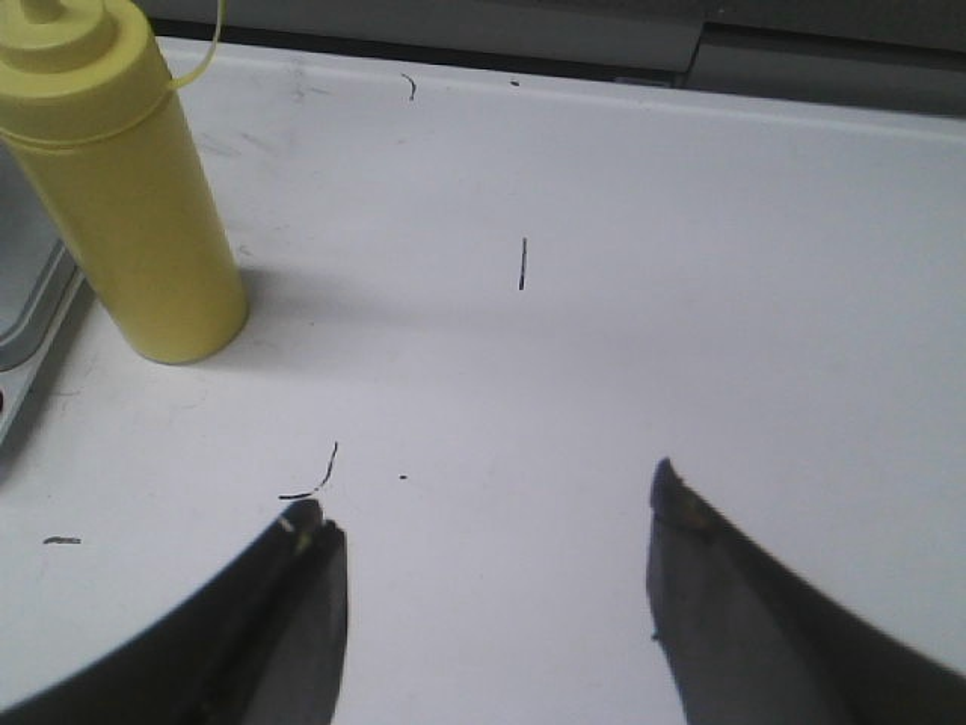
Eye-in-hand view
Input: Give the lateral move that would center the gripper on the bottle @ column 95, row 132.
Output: 5.3 in left or so.
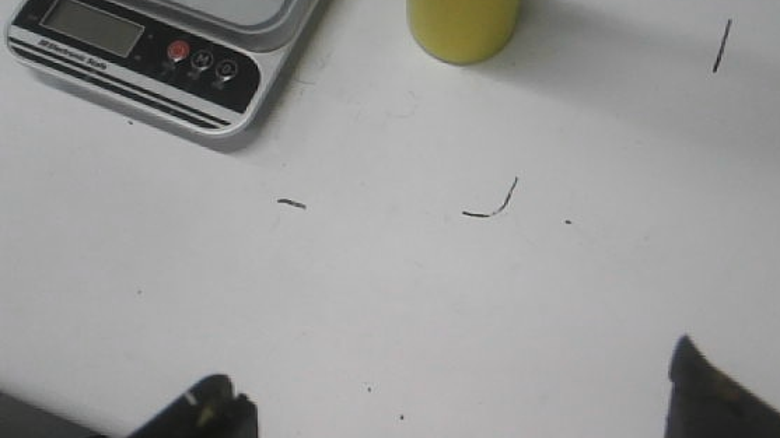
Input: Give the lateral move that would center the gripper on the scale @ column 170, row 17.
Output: 6.0 in left or so.
